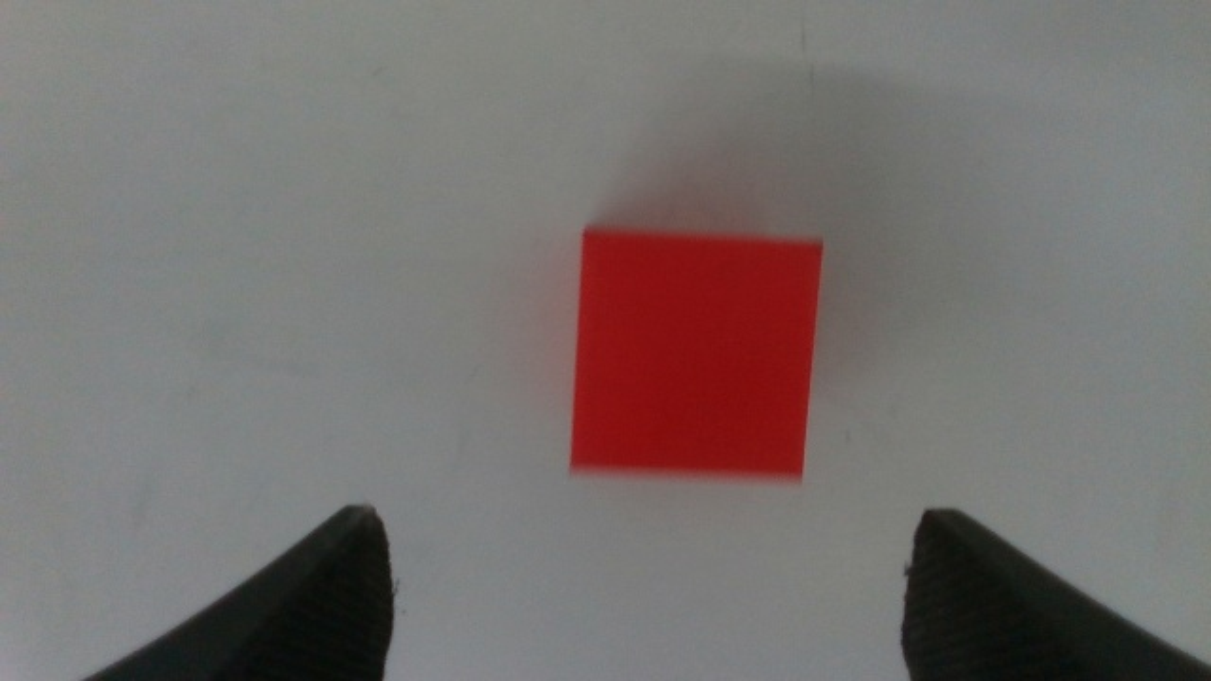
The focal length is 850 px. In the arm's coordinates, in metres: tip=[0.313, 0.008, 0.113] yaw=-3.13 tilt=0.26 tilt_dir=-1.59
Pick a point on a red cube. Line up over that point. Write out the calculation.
Red cube: pixel (695, 337)
Going straight down, the gripper lands at: (636, 467)
Error right in the picture ≈ 0.011 m
Error up in the picture ≈ 0.027 m
Picture right, in the arm's axes = (cos(yaw), sin(yaw)) = (cos(-3.13), sin(-3.13)) = (-1.000, -0.012)
Picture up, in the arm's axes = (-sin(yaw), cos(yaw)) = (0.012, -1.000)
Move = error right × picture right + error up × picture up = 0.011 × (-1.000, -0.012) + 0.027 × (0.012, -1.000) = (-0.011, -0.027) m
Target = tip + move = (0.313, 0.008) + (-0.011, -0.027) = (0.302, -0.019) m
Distance to move = √((-0.011)² + (-0.027)²) = 0.029 m
Lined up before the move (within 0.02 m)? 0.029 ≥ 0.02, so no
